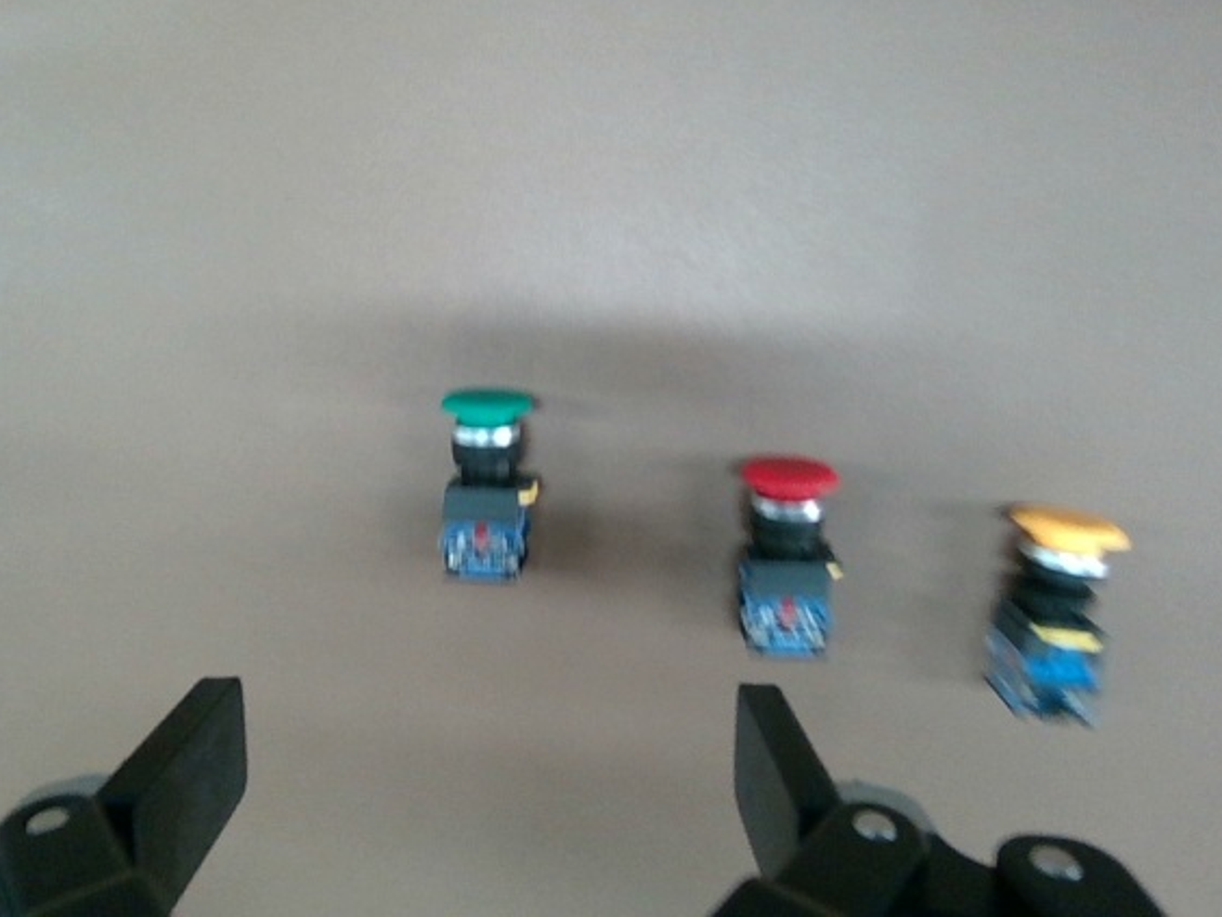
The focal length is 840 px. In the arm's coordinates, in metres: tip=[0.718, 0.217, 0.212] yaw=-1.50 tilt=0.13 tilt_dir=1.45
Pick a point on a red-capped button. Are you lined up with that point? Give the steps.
Red-capped button: pixel (781, 478)
Where the gripper would land: (585, 489)
Offset right in the image ≈ 0.082 m
Offset up in the image ≈ 0.011 m
Image right, in the arm's axes = (cos(yaw), sin(yaw)) = (cos(-1.50), sin(-1.50)) = (0.071, -0.997)
Image up, in the arm's axes = (-sin(yaw), cos(yaw)) = (0.997, 0.071)
Move = offset right * image right + offset up * image up = 0.082 * (0.071, -0.997) + 0.011 * (0.997, 0.071) = (0.017, -0.081) m
Target = tip + move = (0.718, 0.217) + (0.017, -0.081) = (0.735, 0.136) m
Distance to move = sqrt(0.017^2 + (-0.081)^2) = 0.083 m
Lined up (within 0.02 m)? 0.083 >= 0.02, so no
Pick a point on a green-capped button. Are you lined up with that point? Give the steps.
Green-capped button: pixel (488, 408)
Where the gripper would land: (585, 489)
Offset right in the image ≈ -0.036 m
Offset up in the image ≈ 0.040 m
Image right, in the arm's axes = (cos(yaw), sin(yaw)) = (cos(-1.50), sin(-1.50)) = (0.071, -0.997)
Image up, in the arm's axes = (-sin(yaw), cos(yaw)) = (0.997, 0.071)
Move = offset right * image right + offset up * image up = -0.036 * (0.071, -0.997) + 0.040 * (0.997, 0.071) = (0.037, 0.039) m
Target = tip + move = (0.718, 0.217) + (0.037, 0.039) = (0.755, 0.256) m
Distance to move = sqrt(0.037^2 + 0.039^2) = 0.054 m
Lined up (within 0.02 m)? 0.054 >= 0.02, so no
